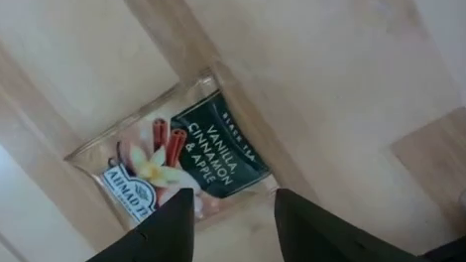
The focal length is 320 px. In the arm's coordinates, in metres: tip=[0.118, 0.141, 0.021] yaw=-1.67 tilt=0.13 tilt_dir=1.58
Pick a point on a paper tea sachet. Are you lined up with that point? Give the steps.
Paper tea sachet: pixel (177, 147)
Going straight down, the gripper lands at: (239, 158)
Error right in the image ≈ -0.027 m
Error up in the image ≈ 0.004 m
Image right, in the arm's axes = (cos(yaw), sin(yaw)) = (cos(-1.67), sin(-1.67)) = (-0.099, -0.995)
Image up, in the arm's axes = (-sin(yaw), cos(yaw)) = (0.995, -0.099)
Move = error right * image right + error up * image up = -0.027 * (-0.099, -0.995) + 0.004 * (0.995, -0.099) = (0.007, 0.026) m
New position = tip + move = (0.118, 0.141) + (0.007, 0.026) = (0.125, 0.167) m
Length of the move = sqrt(0.007^2 + 0.026^2) = 0.027 m
Lined up (within 0.02 m)? 0.027 >= 0.02, so no
